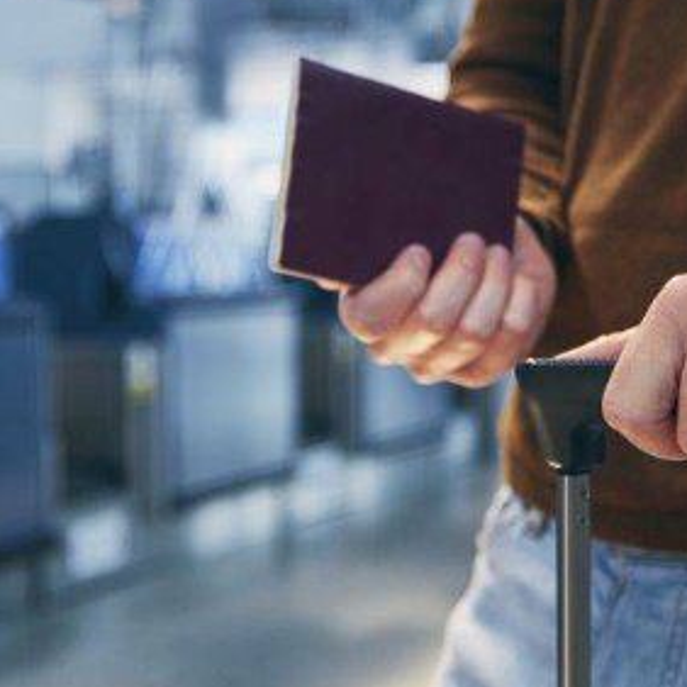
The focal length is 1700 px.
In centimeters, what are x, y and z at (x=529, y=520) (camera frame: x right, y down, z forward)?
(11, 10, 98)

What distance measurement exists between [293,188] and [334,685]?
3218mm

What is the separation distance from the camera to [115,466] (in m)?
5.55

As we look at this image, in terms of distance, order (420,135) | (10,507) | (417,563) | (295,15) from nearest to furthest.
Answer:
(420,135) → (10,507) → (417,563) → (295,15)

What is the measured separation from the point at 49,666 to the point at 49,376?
0.98 meters

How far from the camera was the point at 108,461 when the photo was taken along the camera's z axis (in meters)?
5.59

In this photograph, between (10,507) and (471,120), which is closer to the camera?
(471,120)

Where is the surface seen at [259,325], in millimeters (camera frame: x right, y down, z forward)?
(-313, -67, 6338)

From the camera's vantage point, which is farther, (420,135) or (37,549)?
(37,549)

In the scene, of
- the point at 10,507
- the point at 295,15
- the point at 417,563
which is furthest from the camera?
the point at 295,15

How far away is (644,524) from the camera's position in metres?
0.90

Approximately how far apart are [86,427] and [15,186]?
1000 cm

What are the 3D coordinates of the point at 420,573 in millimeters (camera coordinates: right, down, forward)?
(239, 718, 5274)

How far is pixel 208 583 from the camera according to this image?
17.0 feet

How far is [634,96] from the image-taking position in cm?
95

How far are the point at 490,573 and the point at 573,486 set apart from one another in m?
0.28

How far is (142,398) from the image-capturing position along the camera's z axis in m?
5.56

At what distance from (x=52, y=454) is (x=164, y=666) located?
0.91m

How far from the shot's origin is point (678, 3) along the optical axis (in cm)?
92

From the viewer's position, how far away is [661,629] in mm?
885

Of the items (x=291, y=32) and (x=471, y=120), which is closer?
(x=471, y=120)

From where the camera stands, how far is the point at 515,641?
95 cm

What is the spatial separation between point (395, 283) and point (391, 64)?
40.7ft
